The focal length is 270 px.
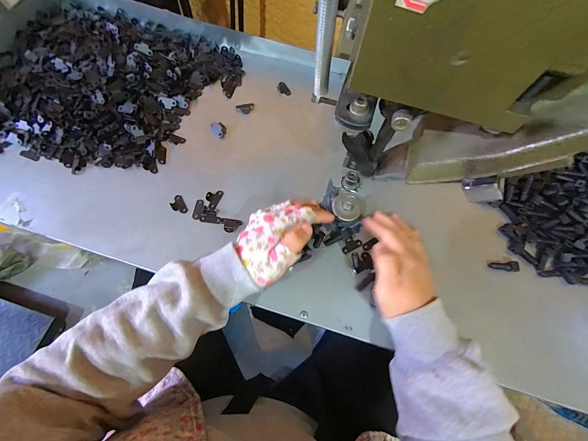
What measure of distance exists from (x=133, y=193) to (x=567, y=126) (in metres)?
0.44

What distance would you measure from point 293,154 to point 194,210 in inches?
6.41

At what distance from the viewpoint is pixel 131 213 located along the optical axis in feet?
1.24

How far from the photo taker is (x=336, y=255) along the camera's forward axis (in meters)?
0.36

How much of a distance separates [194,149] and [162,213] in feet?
0.35

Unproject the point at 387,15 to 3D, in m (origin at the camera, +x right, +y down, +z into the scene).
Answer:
(0.039, -0.086, 0.117)

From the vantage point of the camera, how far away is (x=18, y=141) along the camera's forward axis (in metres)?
0.41

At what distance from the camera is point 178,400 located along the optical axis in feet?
0.99

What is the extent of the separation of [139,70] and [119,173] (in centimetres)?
17.2

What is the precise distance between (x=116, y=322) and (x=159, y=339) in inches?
1.66

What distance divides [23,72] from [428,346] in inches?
26.66

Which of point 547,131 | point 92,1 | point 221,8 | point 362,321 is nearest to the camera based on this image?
point 547,131

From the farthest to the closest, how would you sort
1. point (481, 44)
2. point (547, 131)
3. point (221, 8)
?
point (221, 8), point (547, 131), point (481, 44)

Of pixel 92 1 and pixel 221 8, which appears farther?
pixel 221 8

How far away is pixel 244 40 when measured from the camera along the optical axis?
1.575 ft

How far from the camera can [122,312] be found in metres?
0.27

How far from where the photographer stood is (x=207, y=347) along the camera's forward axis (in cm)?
54.4

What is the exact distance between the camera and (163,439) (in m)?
0.23

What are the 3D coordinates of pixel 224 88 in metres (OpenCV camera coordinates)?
(-0.113, -0.213, 0.451)

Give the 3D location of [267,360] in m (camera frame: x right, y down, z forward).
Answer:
(-0.061, 0.319, 0.614)

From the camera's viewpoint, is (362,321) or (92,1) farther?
(92,1)

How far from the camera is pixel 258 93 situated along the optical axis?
1.480 feet

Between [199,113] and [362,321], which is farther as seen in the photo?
[199,113]
